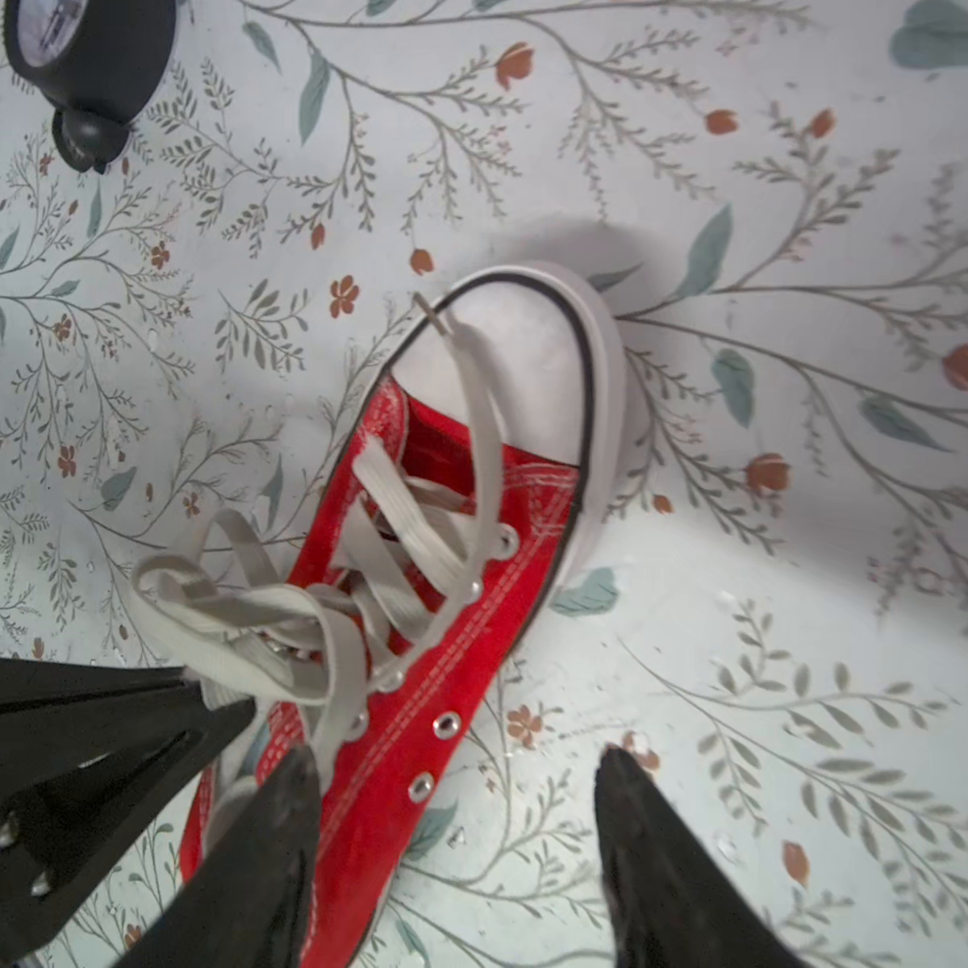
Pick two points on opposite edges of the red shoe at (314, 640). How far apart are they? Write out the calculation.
True size ≈ 20.9 cm
Edge pixels: (182, 870), (530, 264)
Apparent size = sqrt((530 - 182)^2 + (870 - 264)^2) = 699 px
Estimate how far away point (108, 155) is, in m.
0.305
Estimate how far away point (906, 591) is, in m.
0.145
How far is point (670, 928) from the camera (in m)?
0.065
